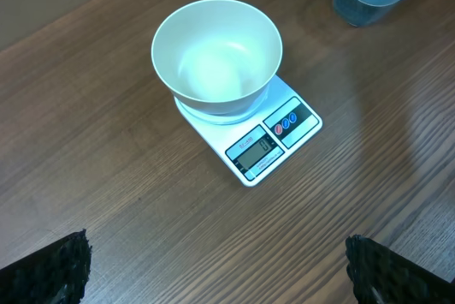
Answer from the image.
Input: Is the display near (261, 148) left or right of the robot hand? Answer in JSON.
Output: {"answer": "right"}
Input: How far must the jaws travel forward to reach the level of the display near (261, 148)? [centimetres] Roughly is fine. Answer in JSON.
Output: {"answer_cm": 28}
